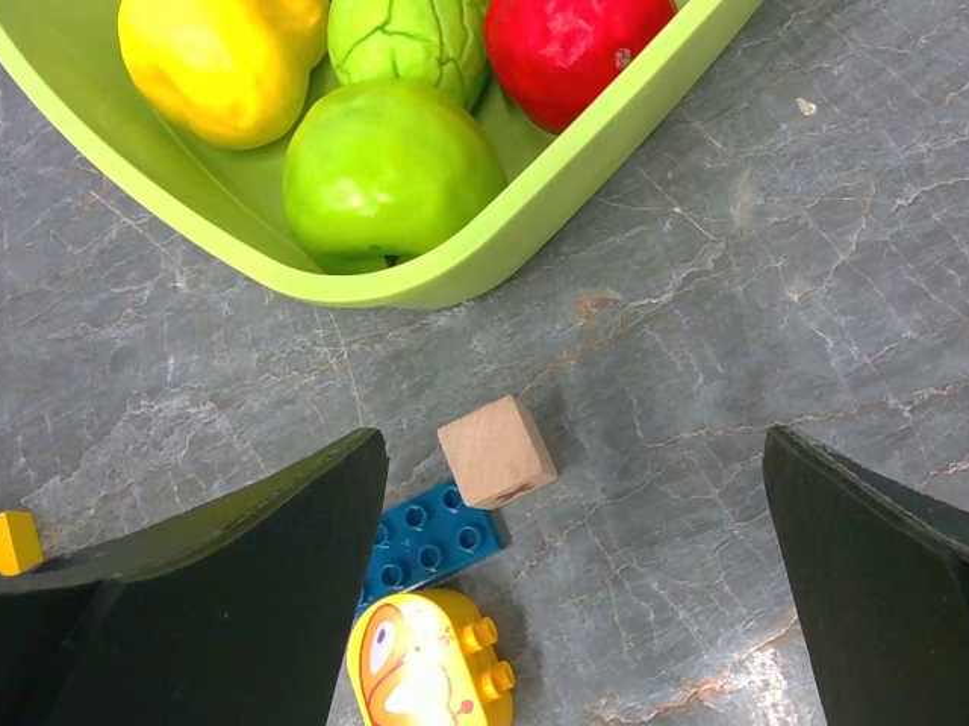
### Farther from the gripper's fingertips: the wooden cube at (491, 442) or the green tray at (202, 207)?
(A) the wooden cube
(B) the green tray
(B)

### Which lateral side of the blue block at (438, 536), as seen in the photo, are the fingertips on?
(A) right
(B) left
(A)

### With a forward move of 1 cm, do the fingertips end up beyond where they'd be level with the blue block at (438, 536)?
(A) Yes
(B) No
(B)

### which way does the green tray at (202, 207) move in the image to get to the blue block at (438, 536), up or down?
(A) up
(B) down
(B)

